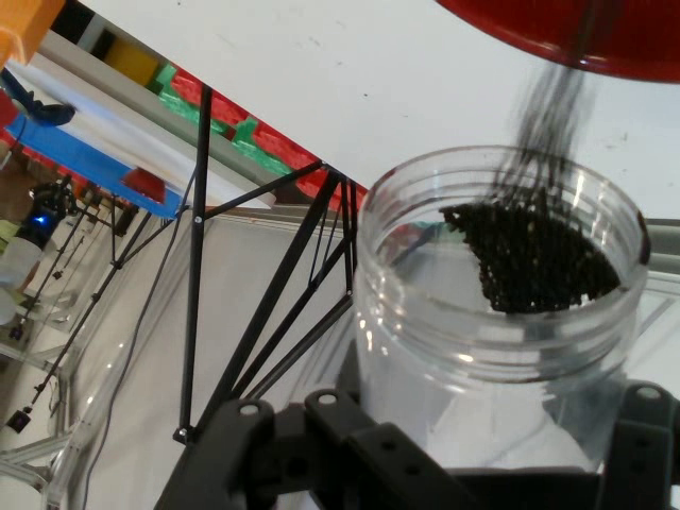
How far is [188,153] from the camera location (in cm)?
122.6

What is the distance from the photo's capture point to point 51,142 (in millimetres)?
1932

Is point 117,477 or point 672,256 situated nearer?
point 672,256

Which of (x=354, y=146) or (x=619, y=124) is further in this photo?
(x=354, y=146)

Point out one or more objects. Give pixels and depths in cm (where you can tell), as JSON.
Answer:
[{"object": "red bowl", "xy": [595, 44], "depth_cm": 21.3}, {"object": "clear plastic jar", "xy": [499, 352]}, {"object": "thin dark stream", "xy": [547, 118]}]

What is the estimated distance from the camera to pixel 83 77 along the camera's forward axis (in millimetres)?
1147

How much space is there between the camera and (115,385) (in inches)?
109.20

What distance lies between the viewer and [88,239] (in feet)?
15.056

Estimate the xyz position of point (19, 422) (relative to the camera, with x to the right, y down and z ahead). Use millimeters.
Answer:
(-1988, 1034, 4032)

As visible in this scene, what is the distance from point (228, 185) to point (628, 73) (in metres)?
1.127

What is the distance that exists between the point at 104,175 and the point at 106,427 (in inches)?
42.65

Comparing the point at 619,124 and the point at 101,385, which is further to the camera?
the point at 101,385

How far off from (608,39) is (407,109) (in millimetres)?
292

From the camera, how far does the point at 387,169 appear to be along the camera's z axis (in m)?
0.670

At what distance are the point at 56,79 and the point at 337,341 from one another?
667mm

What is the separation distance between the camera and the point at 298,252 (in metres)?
0.909

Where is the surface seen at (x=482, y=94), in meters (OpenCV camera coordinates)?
(0.092, -0.104, 0.413)

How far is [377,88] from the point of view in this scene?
0.486 meters
